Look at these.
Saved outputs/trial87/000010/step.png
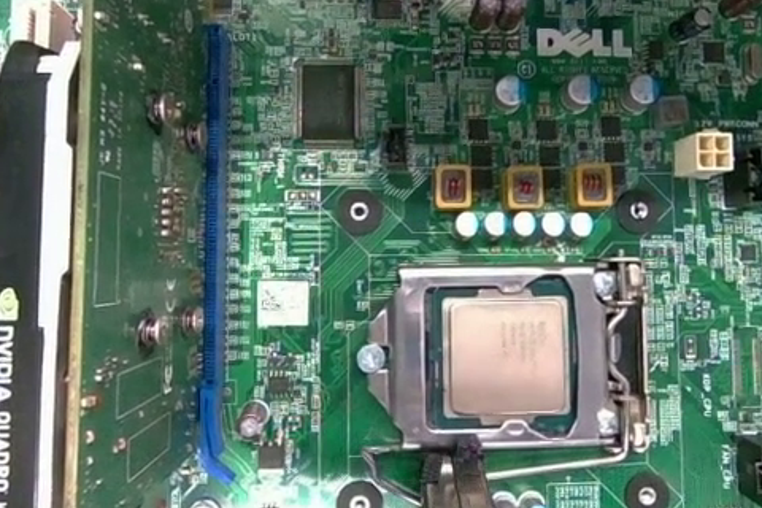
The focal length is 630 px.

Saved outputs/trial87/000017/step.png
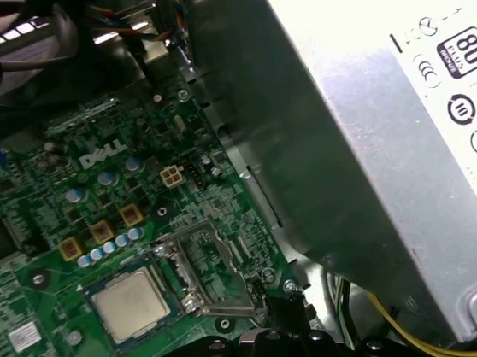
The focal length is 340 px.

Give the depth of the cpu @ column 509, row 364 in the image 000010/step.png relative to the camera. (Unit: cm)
About 16.1 cm.
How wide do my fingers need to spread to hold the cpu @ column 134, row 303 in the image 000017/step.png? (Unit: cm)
About 3.4 cm.
